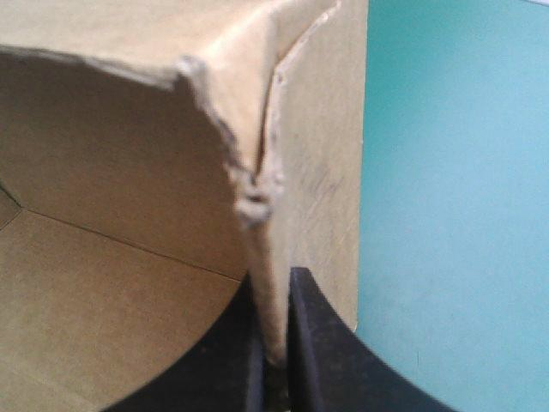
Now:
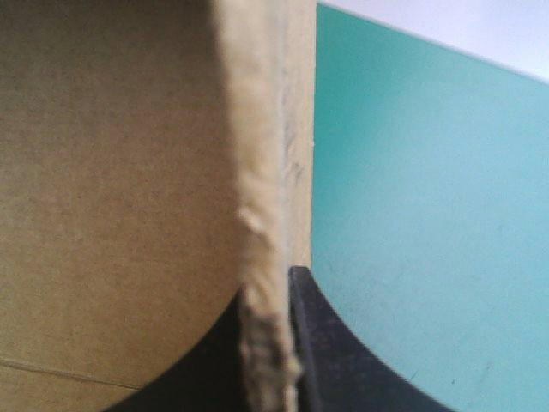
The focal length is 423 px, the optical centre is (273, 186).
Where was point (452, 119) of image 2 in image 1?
[500, 63]
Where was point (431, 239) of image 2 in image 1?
[470, 237]
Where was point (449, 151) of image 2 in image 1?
[495, 107]
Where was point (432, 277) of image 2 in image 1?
[472, 294]
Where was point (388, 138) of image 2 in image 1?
[406, 92]
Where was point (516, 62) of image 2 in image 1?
out of view
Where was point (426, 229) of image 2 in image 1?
[462, 221]
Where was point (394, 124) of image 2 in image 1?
[415, 73]
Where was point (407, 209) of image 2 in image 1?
[432, 191]
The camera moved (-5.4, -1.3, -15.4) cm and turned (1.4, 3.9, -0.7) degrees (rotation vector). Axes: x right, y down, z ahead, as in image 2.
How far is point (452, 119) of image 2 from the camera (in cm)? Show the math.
Same point in image 1: (500, 63)
Lens distortion: small
Without the rotation = (500, 63) rotated by (-1.4, -3.9, 0.7) degrees = (464, 80)
Parallax in y = 80 - 119 = -39 px
Pixels from centre = 80 - 186 = -106 px
Depth = (focal length · move down - pixels from centre · move ahead) / parallax = (423 · (-1.3) - (-106) · (-15.4)) / (-39) = (-549.9 - 1632.4) / (-39) = -2182.3 / (-39) = 56.0 cm
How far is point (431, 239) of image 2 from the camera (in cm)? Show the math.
Same point in image 1: (470, 237)
Lens distortion: small
Without the rotation = (470, 237) rotated by (-1.4, -3.9, 0.7) degrees = (436, 248)
Parallax in y = 248 - 239 = 9 px, too small to triangulate
Estimated depth ≈ 49.1 cm
